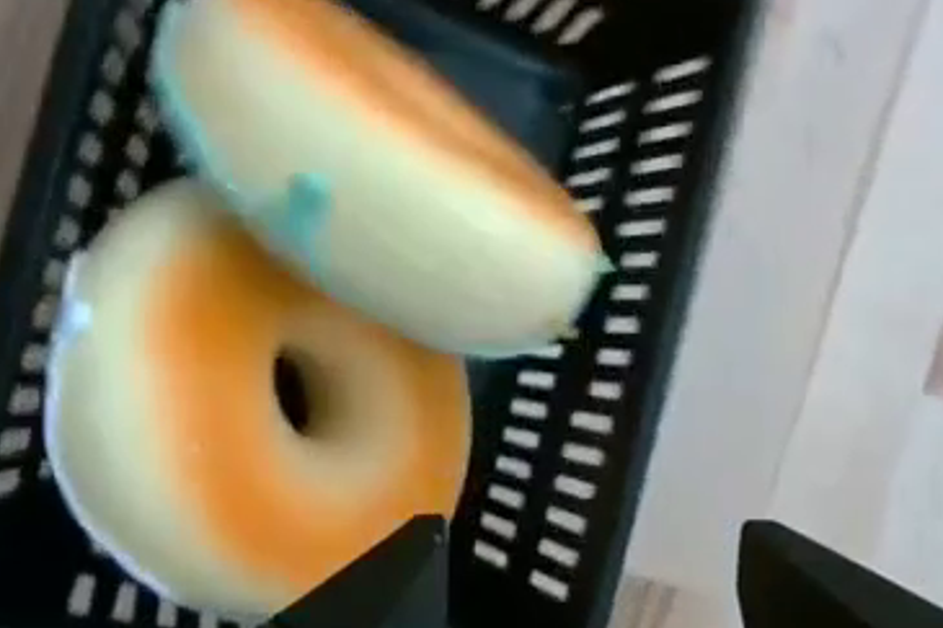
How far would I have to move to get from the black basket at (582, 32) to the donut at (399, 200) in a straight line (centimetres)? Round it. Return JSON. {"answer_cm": 10}
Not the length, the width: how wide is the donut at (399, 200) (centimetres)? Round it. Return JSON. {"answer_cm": 4}
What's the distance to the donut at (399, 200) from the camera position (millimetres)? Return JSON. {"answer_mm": 116}
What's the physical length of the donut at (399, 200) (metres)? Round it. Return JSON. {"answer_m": 0.07}
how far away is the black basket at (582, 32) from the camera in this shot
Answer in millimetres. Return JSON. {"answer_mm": 193}
